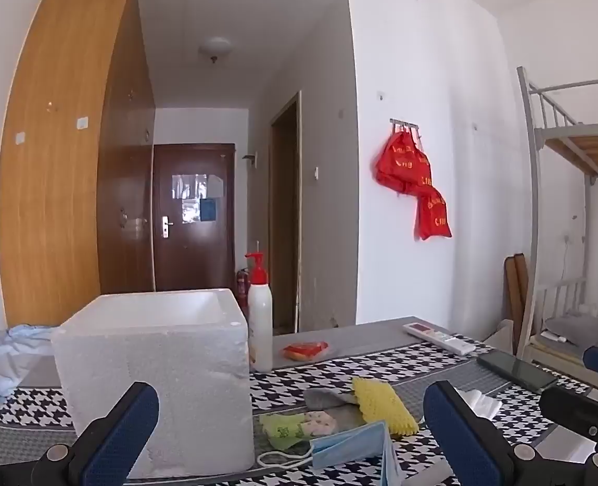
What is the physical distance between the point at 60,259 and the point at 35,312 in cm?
31.4

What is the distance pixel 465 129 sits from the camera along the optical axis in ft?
6.145

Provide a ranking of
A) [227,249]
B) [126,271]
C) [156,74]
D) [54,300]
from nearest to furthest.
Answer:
[54,300] → [126,271] → [156,74] → [227,249]

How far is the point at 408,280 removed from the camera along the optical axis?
5.702 feet

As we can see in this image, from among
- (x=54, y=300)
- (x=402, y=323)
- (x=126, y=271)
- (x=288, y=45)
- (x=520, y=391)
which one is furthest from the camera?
(x=288, y=45)

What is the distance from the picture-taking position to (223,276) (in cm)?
399.2

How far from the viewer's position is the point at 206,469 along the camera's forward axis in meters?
0.247

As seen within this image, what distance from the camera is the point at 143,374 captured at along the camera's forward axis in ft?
0.747

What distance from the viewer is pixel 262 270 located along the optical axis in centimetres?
52.1

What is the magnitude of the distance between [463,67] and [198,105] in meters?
3.110

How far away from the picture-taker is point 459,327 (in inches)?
76.31

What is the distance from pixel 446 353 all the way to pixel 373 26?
1873 millimetres

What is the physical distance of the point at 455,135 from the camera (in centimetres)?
184.2

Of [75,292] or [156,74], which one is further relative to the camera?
[156,74]

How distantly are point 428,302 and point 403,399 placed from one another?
154.0cm

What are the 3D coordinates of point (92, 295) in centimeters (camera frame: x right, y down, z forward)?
(-96.9, 21.5, 126.4)

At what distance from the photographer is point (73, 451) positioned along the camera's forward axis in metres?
0.055

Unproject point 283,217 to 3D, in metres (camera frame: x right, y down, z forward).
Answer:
(-0.147, -0.241, 3.043)

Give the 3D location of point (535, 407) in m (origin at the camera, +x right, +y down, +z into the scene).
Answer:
(0.357, 0.225, 0.330)

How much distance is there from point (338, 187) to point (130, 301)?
1.565m

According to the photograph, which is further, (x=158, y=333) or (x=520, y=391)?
(x=520, y=391)

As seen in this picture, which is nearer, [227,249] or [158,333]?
[158,333]

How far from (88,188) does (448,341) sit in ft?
4.945
